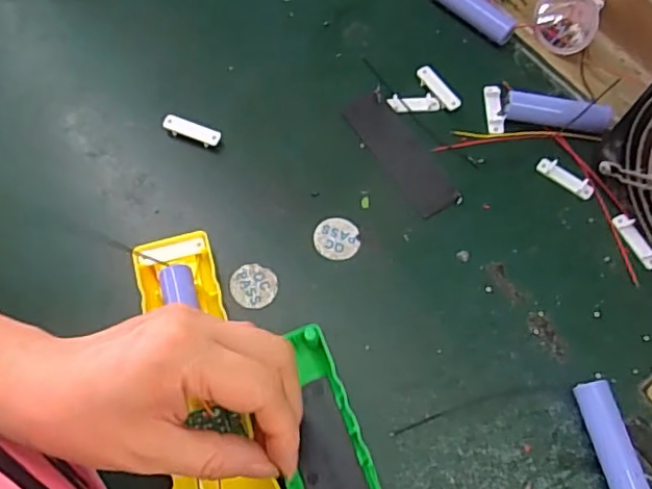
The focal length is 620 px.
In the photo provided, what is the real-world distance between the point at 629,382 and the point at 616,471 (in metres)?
0.053

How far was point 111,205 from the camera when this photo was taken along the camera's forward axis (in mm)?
381

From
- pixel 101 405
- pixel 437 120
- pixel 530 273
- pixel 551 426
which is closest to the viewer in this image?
pixel 101 405

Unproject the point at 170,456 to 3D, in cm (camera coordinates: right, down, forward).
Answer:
(-6.0, 8.1, 23.9)

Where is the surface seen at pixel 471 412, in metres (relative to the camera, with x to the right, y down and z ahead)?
(0.078, 0.091, 0.335)

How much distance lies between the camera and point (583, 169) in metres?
0.396

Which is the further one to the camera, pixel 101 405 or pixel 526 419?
pixel 526 419

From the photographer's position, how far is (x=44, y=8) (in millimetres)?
446

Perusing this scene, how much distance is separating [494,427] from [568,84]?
0.785ft

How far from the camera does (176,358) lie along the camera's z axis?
227 millimetres

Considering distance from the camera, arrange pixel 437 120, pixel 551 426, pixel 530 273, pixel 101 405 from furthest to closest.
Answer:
pixel 437 120 → pixel 530 273 → pixel 551 426 → pixel 101 405

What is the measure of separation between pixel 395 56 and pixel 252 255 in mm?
174

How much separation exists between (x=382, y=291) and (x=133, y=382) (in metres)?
0.172

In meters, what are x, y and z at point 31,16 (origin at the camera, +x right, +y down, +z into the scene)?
(-0.209, -0.162, 0.442)

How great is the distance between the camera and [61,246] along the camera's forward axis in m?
0.374

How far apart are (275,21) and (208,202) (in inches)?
5.84

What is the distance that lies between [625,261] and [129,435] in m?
0.298

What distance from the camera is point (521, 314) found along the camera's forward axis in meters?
0.359

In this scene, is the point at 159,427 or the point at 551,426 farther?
the point at 551,426

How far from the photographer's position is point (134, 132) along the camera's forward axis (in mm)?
400

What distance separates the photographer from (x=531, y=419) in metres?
0.335

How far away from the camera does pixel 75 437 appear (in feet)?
0.763

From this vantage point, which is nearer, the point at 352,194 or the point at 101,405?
the point at 101,405
